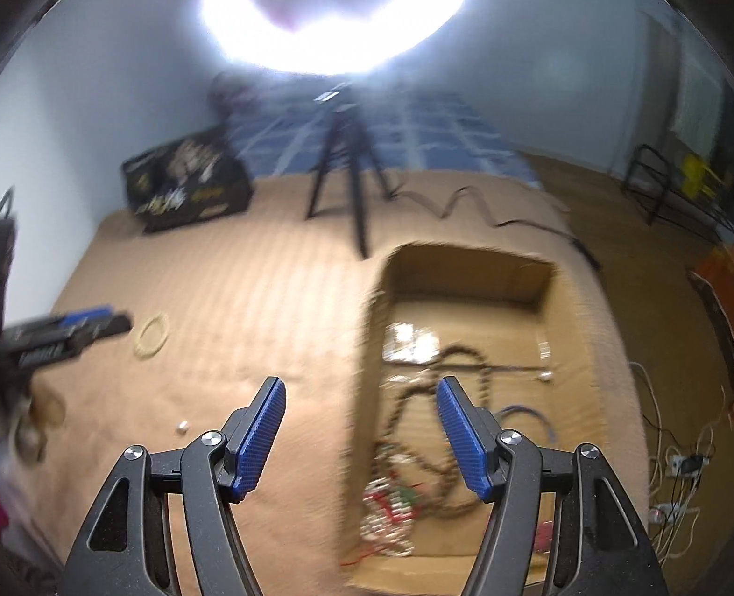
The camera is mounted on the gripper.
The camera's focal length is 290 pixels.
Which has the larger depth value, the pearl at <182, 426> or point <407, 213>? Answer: point <407, 213>
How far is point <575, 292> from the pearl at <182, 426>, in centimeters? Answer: 45.8 centimeters
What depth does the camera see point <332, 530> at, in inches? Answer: 6.3 inches
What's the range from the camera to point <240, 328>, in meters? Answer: 0.280 meters
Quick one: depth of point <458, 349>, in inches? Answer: 9.4 inches
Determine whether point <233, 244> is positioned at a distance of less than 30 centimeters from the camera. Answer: no
